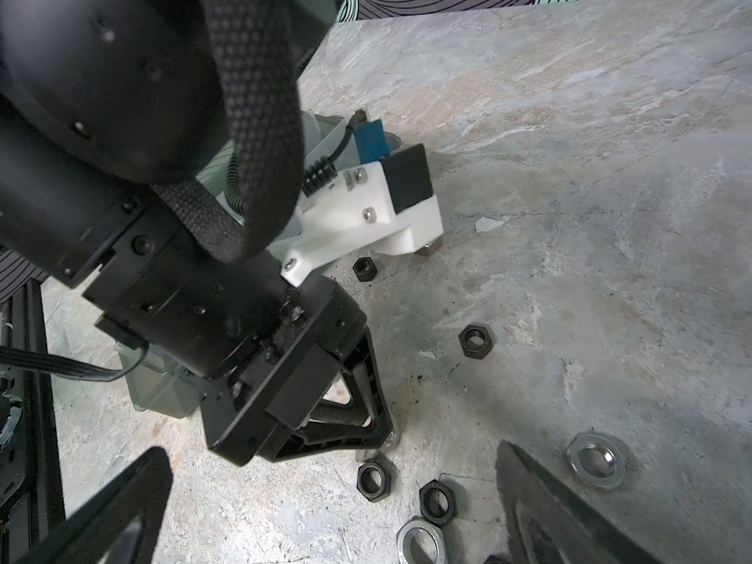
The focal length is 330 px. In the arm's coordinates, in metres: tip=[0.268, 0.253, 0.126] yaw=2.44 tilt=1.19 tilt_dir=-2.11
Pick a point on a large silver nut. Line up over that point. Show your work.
Large silver nut: at (421, 540)
Where the gripper would land: (408, 511)
Gap right in the image ~ 0.006 m
Gap up in the image ~ -0.012 m
Image right, in the arm's axes = (cos(yaw), sin(yaw)) = (cos(2.44), sin(2.44)) = (-0.764, 0.645)
Image up, in the arm's axes = (-sin(yaw), cos(yaw)) = (-0.645, -0.764)
Move = gap right * image right + gap up * image up = 0.006 * (-0.764, 0.645) + (-0.012) * (-0.645, -0.764) = (0.003, 0.013) m
New position = tip + move = (0.268, 0.253) + (0.003, 0.013) = (0.271, 0.266) m
Length of the move = sqrt(0.003**2 + 0.013**2) = 0.013 m
Lined up before moving (within 0.02 m)? 0.013 < 0.02, so yes
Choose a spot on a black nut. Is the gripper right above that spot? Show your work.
Black nut: at (438, 501)
Where the gripper would land: (408, 511)
Gap right in the image ~ 0.017 m
Gap up in the image ~ 0.003 m
Image right, in the arm's axes = (cos(yaw), sin(yaw)) = (cos(2.44), sin(2.44)) = (-0.764, 0.645)
Image up, in the arm's axes = (-sin(yaw), cos(yaw)) = (-0.645, -0.764)
Move = gap right * image right + gap up * image up = 0.017 * (-0.764, 0.645) + 0.003 * (-0.645, -0.764) = (-0.015, 0.009) m
New position = tip + move = (0.268, 0.253) + (-0.015, 0.009) = (0.253, 0.262) m
Length of the move = sqrt((-0.015)**2 + 0.009**2) = 0.017 m
Lined up (within 0.02 m)? 0.017 < 0.02, so yes
